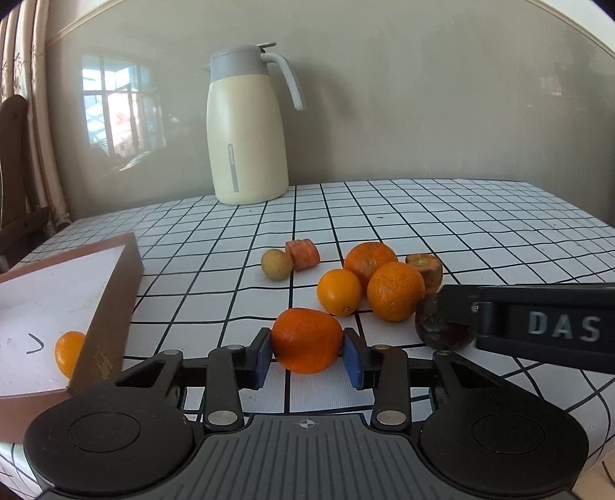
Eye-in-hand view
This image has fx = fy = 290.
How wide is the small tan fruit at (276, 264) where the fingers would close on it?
2.9 cm, roughly.
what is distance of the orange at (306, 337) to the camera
I'd estimate 13.2 cm.
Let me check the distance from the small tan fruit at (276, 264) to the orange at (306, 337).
It comes to 11.7 cm.
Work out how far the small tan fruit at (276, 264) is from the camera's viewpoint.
Roughly 24.1 cm from the viewpoint.
